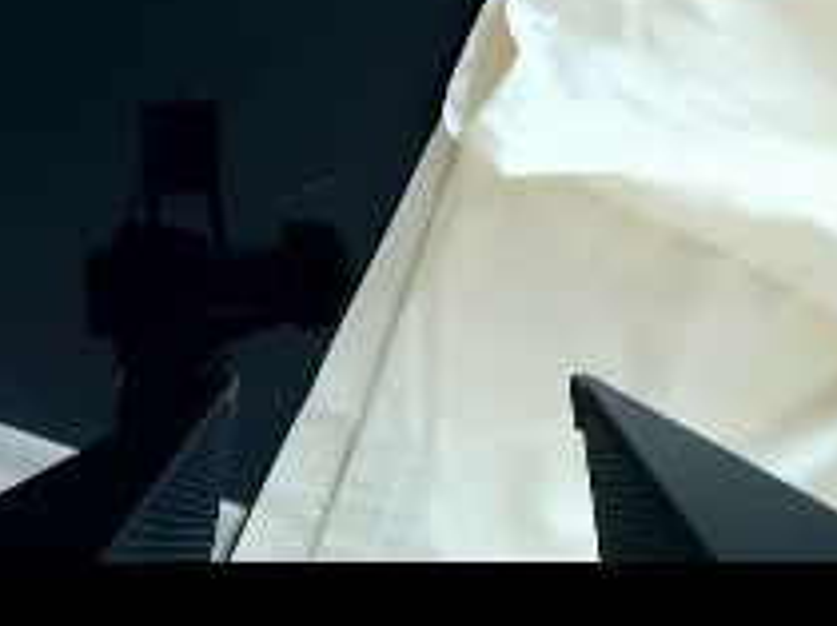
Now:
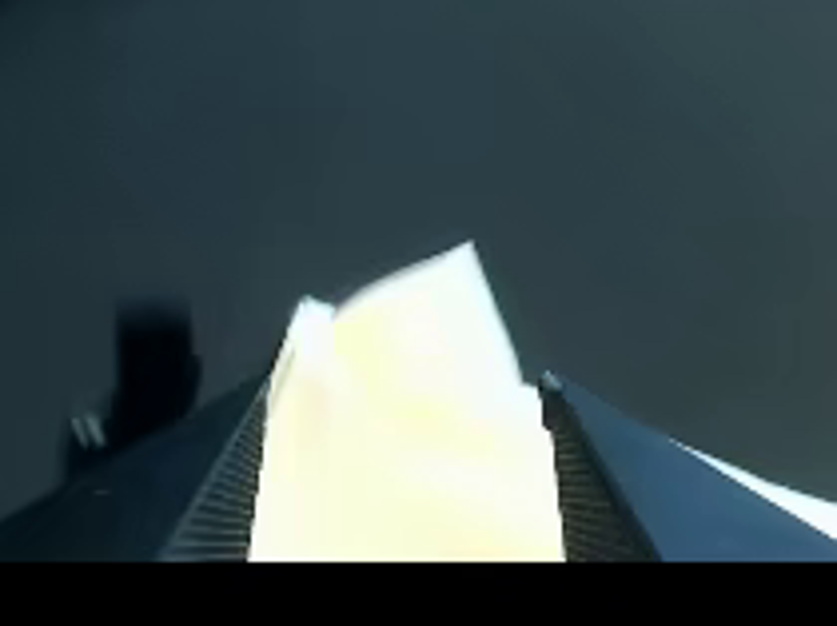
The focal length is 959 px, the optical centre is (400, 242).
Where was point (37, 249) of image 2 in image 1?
out of view
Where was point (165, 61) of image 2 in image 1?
out of view
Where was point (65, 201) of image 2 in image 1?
out of view
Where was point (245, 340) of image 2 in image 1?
out of view
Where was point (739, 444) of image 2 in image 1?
out of view
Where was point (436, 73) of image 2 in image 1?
out of view
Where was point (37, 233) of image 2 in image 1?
out of view
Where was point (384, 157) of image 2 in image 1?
out of view
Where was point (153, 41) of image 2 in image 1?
out of view
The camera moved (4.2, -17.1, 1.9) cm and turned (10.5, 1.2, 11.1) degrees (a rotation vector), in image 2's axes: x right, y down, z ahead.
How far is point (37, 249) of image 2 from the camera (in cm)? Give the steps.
In image 1: out of view, so can't triangulate
Depth by eye ≈ 29.0 cm
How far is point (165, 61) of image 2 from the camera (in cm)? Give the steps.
In image 1: out of view, so can't triangulate
Depth by eye ≈ 30.3 cm
